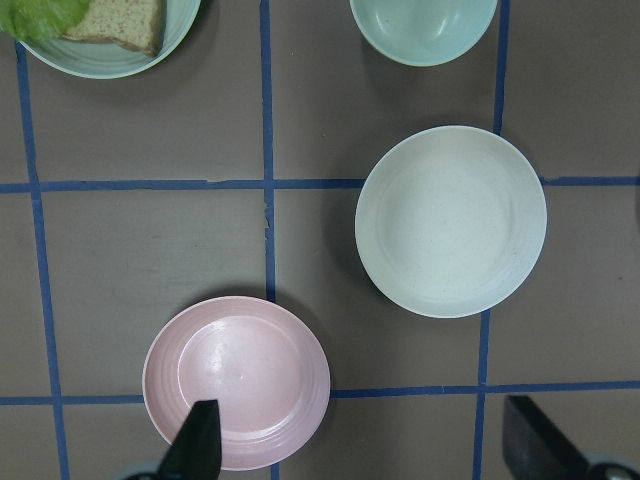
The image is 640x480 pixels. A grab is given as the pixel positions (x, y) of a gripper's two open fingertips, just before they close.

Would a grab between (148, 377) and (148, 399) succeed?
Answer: No

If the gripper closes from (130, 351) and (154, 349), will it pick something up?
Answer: No

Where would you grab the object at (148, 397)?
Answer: [[136, 389], [160, 387]]

